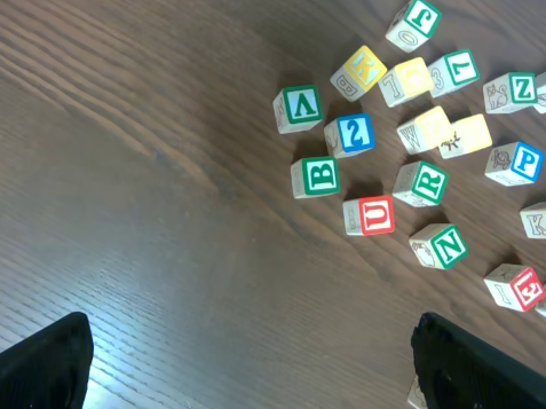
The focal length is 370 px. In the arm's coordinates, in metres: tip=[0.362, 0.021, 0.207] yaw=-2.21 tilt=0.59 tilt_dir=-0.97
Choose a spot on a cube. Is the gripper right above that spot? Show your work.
Cube: pixel (297, 103)
Spot straight below the gripper: (193, 268)
Error right in the picture ≈ 0.077 m
Error up in the picture ≈ 0.132 m
Picture right, in the arm's axes = (cos(yaw), sin(yaw)) = (cos(-2.21), sin(-2.21)) = (-0.597, -0.803)
Picture up, in the arm's axes = (-sin(yaw), cos(yaw)) = (0.803, -0.597)
Move = error right * picture right + error up * picture up = 0.077 * (-0.597, -0.803) + 0.132 * (0.803, -0.597) = (0.060, -0.141) m
Goal = tip + move = (0.362, 0.021) + (0.060, -0.141) = (0.422, -0.120) m
Length of the move = sqrt(0.060^2 + (-0.141)^2) = 0.153 m
Lined up (within 0.02 m)? 0.153 >= 0.02, so no
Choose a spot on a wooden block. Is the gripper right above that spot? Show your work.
Wooden block: pixel (513, 282)
Spot straight below the gripper: (193, 268)
Error right in the picture ≈ 0.277 m
Error up in the picture ≈ -0.012 m
Picture right, in the arm's axes = (cos(yaw), sin(yaw)) = (cos(-2.21), sin(-2.21)) = (-0.597, -0.803)
Picture up, in the arm's axes = (-sin(yaw), cos(yaw)) = (0.803, -0.597)
Move = error right * picture right + error up * picture up = 0.277 * (-0.597, -0.803) + (-0.012) * (0.803, -0.597) = (-0.175, -0.215) m
Goal = tip + move = (0.362, 0.021) + (-0.175, -0.215) = (0.187, -0.194) m
Length of the move = sqrt((-0.175)^2 + (-0.215)^2) = 0.277 m
Lined up (within 0.02 m)? 0.277 >= 0.02, so no
